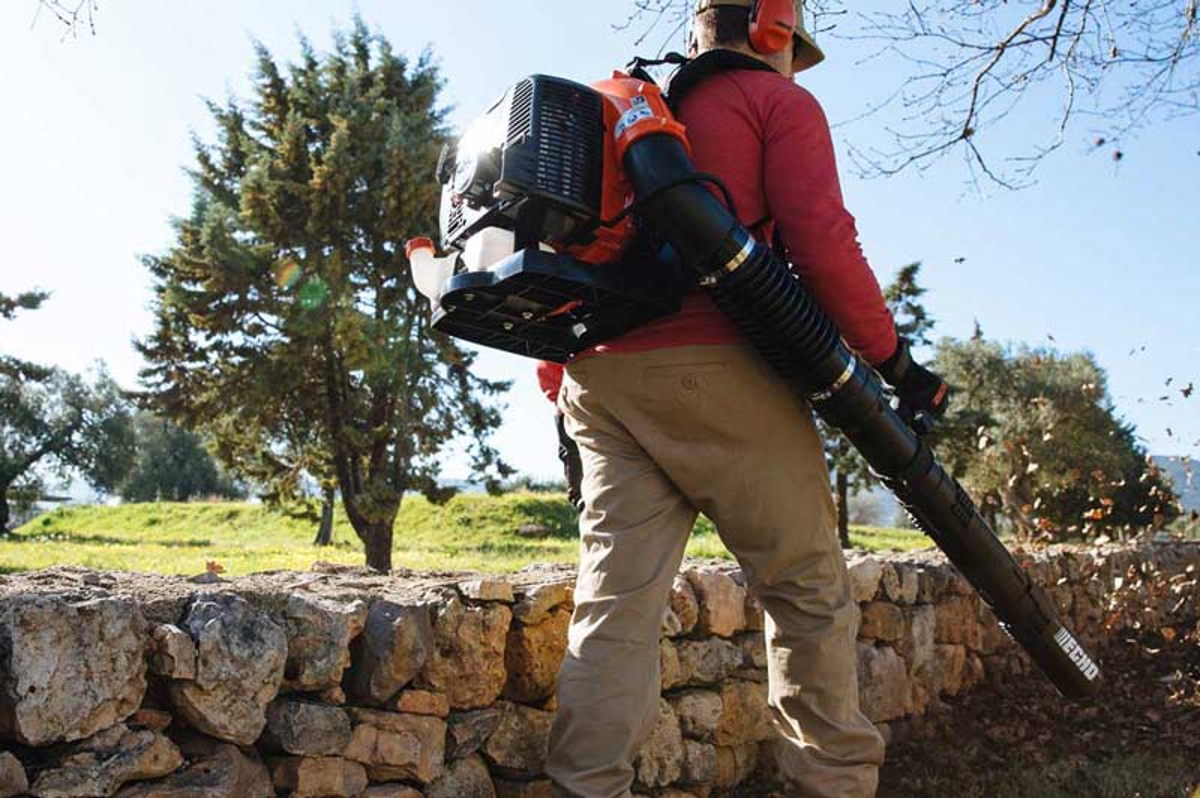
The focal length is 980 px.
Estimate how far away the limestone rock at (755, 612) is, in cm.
414.8
